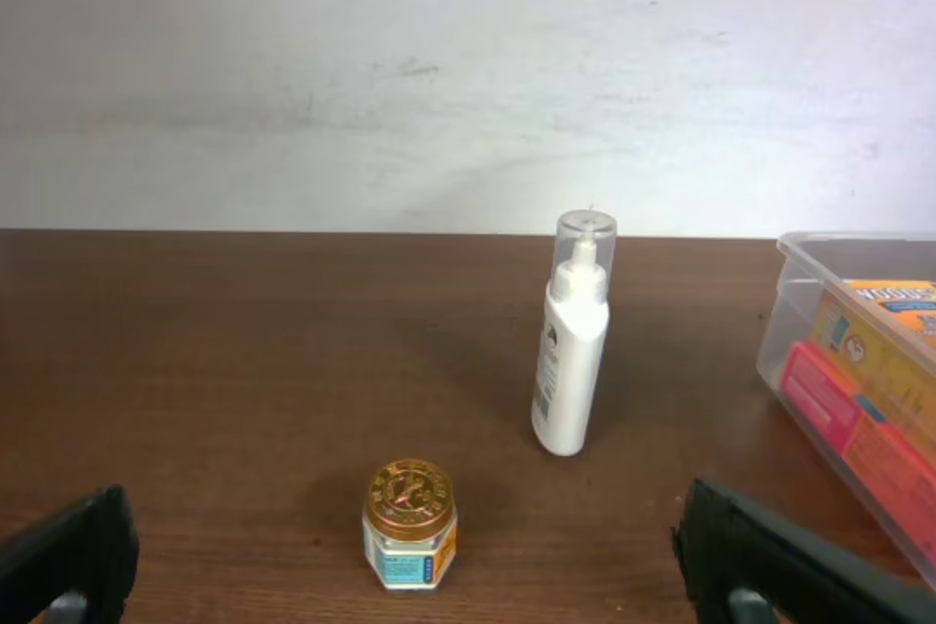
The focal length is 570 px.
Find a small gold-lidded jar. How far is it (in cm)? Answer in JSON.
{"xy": [408, 522], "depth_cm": 24.6}
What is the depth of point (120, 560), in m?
0.09
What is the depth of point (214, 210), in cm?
64.2
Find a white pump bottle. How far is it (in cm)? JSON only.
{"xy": [571, 338], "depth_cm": 29.7}
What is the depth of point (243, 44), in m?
0.55
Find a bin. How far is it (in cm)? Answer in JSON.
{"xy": [808, 286], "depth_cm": 35.6}
